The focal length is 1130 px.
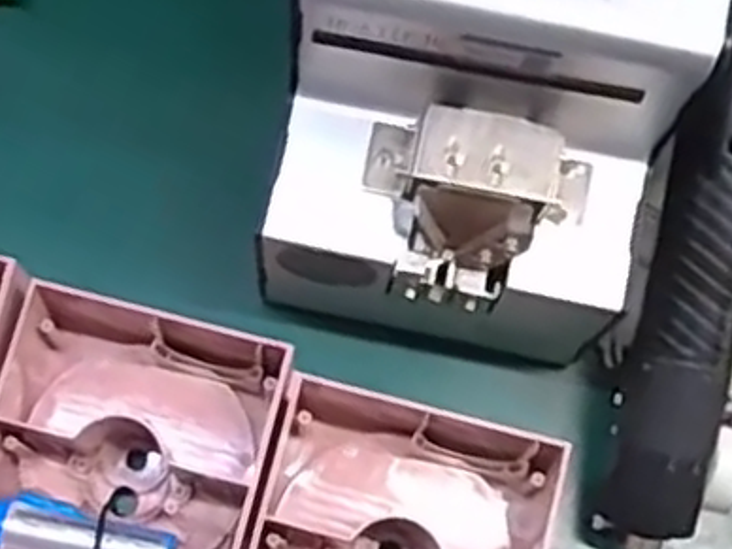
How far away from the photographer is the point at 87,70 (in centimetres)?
51.8

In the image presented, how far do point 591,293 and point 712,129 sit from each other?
73mm

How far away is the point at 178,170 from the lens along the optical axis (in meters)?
0.552

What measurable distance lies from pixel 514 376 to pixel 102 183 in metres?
0.214

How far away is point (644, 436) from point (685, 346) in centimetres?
3.5

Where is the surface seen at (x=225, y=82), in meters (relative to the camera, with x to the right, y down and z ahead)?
(-0.069, -0.091, 0.548)

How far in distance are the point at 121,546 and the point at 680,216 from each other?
9.04 inches

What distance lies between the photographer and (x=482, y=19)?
345mm

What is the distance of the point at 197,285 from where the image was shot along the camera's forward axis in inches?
22.29

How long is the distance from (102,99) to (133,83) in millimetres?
16

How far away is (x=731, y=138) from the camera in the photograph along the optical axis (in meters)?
0.402

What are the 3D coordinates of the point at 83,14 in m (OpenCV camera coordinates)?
(-0.127, -0.115, 0.508)

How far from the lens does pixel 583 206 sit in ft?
1.287

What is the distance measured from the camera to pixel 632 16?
1.119 ft

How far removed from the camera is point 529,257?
38.8cm

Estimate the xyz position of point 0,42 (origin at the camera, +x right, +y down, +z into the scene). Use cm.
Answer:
(-16.1, -10.1, 49.3)

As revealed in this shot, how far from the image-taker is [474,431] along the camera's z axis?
40.7 cm
